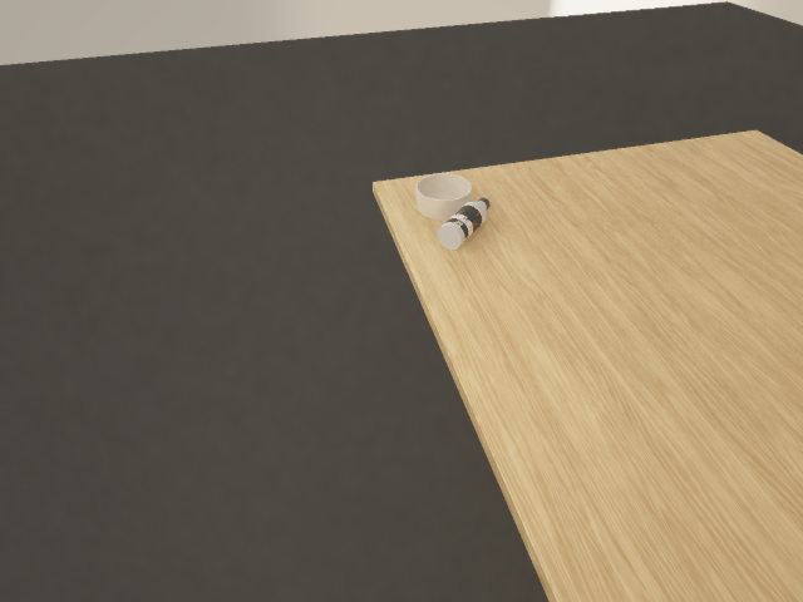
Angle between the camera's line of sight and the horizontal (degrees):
40
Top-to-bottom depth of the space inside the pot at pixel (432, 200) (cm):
5
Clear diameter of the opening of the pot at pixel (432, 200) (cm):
12
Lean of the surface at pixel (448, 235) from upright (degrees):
1
